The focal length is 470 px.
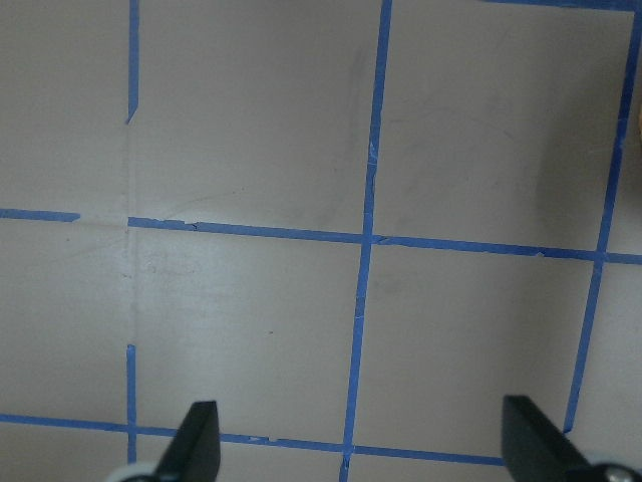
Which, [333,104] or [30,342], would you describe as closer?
[333,104]

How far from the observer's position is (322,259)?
486 millimetres

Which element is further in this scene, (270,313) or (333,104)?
(270,313)

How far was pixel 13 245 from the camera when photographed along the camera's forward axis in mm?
497

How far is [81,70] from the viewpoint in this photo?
46.2 centimetres

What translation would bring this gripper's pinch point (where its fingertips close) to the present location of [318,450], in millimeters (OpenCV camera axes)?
(-17, 178, 365)

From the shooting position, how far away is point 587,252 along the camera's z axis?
0.473m

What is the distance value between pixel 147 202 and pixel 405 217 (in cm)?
26.6

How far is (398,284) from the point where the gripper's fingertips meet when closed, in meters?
0.334

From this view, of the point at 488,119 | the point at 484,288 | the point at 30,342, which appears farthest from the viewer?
the point at 30,342

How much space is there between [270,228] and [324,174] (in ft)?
0.259

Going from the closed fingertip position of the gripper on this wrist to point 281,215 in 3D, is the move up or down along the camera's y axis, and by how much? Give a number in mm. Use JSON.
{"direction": "up", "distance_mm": 84}

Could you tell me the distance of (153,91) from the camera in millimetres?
463

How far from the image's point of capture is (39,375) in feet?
1.716

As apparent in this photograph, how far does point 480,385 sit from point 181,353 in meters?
0.327

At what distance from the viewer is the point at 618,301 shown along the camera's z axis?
48.1 centimetres

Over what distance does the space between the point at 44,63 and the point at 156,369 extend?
33.6cm

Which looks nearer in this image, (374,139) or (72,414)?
(374,139)

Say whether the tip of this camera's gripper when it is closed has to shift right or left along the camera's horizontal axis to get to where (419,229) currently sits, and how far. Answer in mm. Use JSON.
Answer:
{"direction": "right", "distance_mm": 87}

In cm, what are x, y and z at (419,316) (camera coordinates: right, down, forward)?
(10.2, 8.0, 49.2)

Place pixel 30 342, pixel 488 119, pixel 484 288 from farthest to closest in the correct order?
pixel 30 342 → pixel 484 288 → pixel 488 119

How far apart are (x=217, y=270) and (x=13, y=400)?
28.8 cm

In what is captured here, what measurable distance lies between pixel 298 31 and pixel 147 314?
331 mm

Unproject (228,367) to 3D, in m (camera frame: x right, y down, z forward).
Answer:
(-0.104, 0.138, 0.511)

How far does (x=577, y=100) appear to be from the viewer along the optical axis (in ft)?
1.469

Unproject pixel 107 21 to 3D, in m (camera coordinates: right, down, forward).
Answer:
(-0.210, -0.214, 0.453)

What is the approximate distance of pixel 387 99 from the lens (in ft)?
1.493
